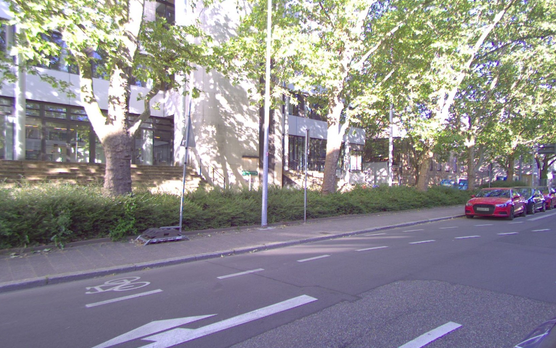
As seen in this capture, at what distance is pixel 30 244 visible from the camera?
21.2 feet

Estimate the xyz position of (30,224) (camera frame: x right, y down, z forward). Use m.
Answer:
(-5.06, 0.98, 6.51)

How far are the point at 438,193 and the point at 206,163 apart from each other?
13.6 metres

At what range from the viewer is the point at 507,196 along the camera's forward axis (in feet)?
51.5

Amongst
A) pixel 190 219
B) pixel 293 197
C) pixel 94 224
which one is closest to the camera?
pixel 94 224

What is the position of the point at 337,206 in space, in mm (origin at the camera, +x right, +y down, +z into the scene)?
(2332, 1247, 13436)

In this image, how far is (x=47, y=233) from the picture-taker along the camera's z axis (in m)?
6.71

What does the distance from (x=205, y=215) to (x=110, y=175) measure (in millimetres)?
2745

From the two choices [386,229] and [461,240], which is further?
[386,229]

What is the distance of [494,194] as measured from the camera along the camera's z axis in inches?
641

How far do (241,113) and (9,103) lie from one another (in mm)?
12332

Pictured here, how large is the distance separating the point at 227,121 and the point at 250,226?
10350 millimetres

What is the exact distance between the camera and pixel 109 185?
8227mm

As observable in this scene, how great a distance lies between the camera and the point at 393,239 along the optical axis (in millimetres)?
9231

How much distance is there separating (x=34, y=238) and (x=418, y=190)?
18.8 metres

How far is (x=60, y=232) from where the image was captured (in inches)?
262

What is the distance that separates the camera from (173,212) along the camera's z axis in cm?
885

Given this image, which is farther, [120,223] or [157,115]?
[157,115]

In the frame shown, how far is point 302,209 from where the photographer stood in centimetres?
1213

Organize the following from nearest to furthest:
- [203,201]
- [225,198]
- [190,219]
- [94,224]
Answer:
[94,224] → [190,219] → [203,201] → [225,198]

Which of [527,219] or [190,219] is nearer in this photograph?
[190,219]

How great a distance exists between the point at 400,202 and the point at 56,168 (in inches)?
627

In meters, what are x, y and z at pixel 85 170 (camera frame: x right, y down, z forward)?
(-8.52, -0.16, 14.33)
